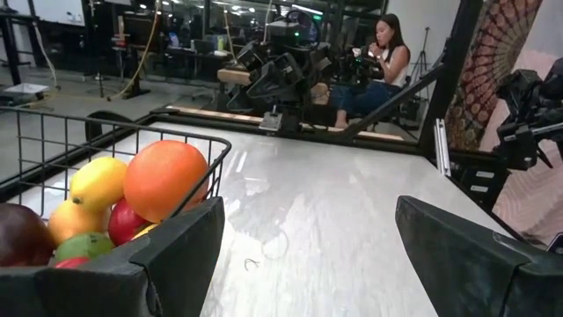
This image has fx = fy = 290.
- Set the gripper width for the round orange-red fruit at <167, 168>: how wide is it, in inches? No need to be exact. Tell me briefly.
- I'd estimate 3 inches.
- Depth of the round orange-red fruit at <167, 168> from the viewer, in inches? No need to be exact. Tell me briefly.
- Depth: 9 inches.
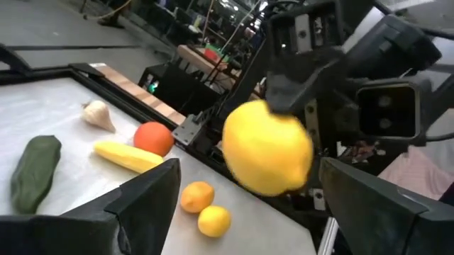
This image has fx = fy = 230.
- Set the gripper width for the green fruit at <32, 177>: how wide is it, in inches? No need to be exact. Tell me briefly.
- I'd estimate 2 inches.
- Depth of the green fruit at <32, 177> from the viewer, in inches? No need to be exact. Tell me briefly.
- Depth: 11 inches.
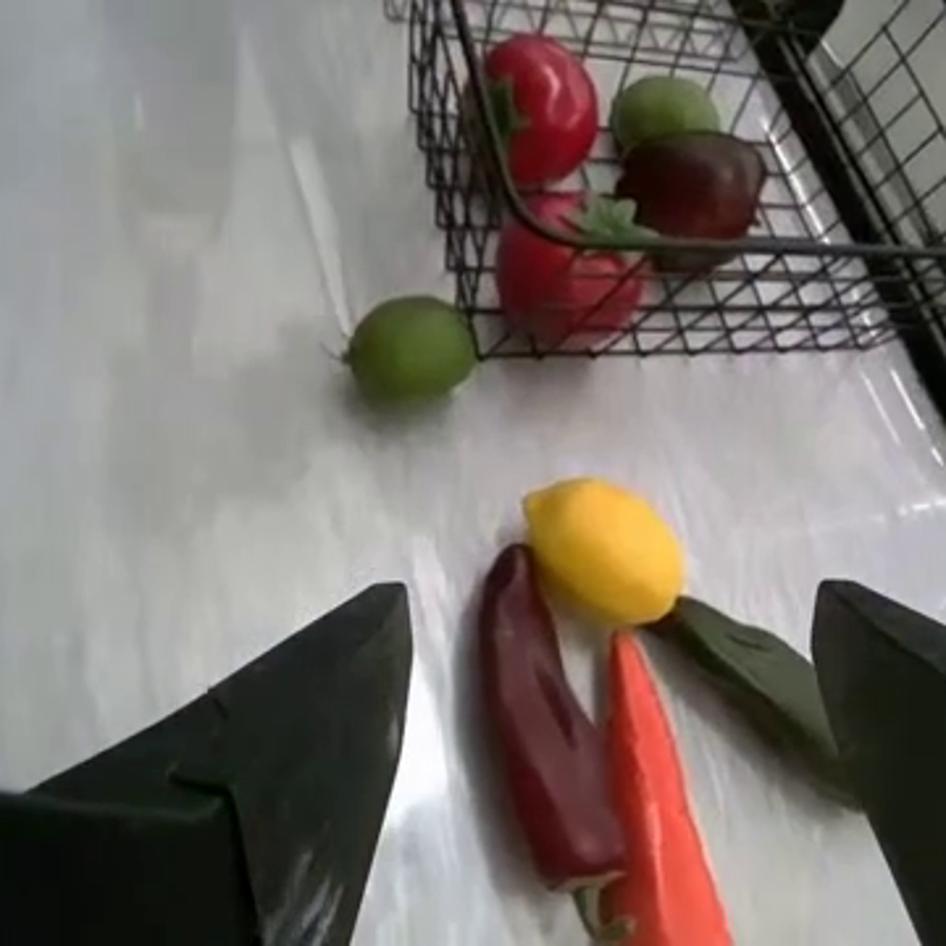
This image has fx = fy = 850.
- Set the gripper width for the lemon at <608, 550>: how wide is it, in inches? No need to be exact. Tell me briefly.
- I'd estimate 2 inches.
- Depth of the vegetable at <537, 718> from the viewer, in inches? No need to be exact. Tell me briefly.
- Depth: 12 inches.
